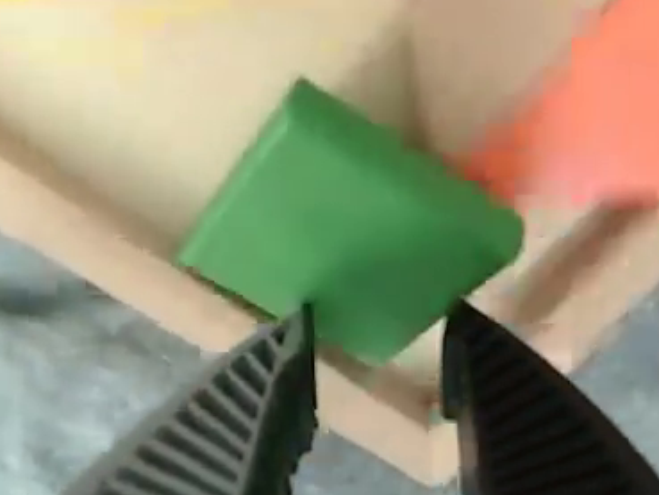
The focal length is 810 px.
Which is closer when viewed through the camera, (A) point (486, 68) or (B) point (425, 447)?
(A) point (486, 68)

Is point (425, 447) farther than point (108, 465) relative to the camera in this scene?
Yes

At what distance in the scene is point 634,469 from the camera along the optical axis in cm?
8.9

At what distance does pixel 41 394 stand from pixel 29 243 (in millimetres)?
34

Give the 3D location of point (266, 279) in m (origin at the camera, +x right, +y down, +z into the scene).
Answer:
(-0.009, 0.005, 0.117)

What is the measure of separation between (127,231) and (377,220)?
1.45 inches

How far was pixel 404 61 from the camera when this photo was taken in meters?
0.103

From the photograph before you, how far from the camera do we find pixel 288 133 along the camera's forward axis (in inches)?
3.92

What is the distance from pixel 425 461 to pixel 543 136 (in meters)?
0.057

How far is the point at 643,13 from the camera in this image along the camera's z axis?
0.096 metres

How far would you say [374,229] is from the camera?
10.7cm

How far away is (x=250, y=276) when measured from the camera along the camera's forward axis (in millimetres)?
116

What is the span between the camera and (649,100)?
101 mm

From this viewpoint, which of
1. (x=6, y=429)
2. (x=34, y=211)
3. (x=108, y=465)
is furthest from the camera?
(x=6, y=429)

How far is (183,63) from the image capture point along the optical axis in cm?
10.5

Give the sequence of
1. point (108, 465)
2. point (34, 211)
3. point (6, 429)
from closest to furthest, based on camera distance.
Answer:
point (108, 465) < point (34, 211) < point (6, 429)

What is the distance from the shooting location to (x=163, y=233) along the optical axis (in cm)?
12.1

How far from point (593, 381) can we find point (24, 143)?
9.4cm

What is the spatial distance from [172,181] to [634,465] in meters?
0.071

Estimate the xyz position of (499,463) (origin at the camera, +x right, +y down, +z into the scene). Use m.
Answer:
(0.019, 0.024, 0.091)

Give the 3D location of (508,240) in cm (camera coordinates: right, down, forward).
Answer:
(2.4, -0.1, 10.6)

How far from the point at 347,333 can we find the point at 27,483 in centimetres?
7.1
